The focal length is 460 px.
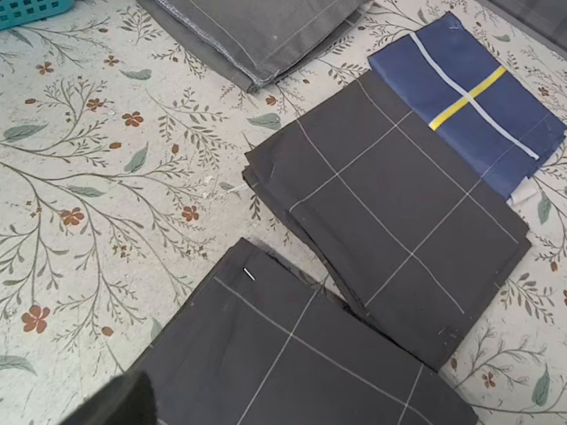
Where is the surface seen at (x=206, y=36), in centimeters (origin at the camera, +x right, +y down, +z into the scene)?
(-7.5, -16.7, 47.3)

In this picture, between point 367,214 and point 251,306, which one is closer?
point 251,306

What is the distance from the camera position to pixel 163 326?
1.289 ft

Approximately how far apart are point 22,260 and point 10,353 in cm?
6.2

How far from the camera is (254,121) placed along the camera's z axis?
0.472 metres

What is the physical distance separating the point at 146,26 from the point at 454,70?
342 mm

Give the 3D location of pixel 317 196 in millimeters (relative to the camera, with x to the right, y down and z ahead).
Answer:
(33, -15, 424)

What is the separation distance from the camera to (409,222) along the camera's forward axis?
1.387 feet

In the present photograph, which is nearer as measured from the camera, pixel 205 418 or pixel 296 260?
pixel 205 418

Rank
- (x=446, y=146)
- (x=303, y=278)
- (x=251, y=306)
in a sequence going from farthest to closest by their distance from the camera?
(x=446, y=146) → (x=303, y=278) → (x=251, y=306)

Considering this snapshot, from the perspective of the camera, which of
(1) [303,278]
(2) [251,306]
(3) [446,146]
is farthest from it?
(3) [446,146]

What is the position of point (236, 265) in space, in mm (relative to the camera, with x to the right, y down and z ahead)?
(-33, 37, 393)

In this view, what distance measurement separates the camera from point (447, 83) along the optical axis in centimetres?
49.9

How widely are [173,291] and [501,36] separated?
49.8 centimetres

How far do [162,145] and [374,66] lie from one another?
0.759 feet

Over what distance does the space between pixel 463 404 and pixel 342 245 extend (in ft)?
0.490

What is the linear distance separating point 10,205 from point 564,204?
522 millimetres

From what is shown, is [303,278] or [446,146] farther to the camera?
[446,146]

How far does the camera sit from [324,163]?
17.20 inches

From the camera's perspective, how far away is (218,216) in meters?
0.430

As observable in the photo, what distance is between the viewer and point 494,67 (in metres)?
0.520

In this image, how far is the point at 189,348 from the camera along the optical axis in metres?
0.371

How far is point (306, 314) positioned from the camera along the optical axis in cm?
38.4
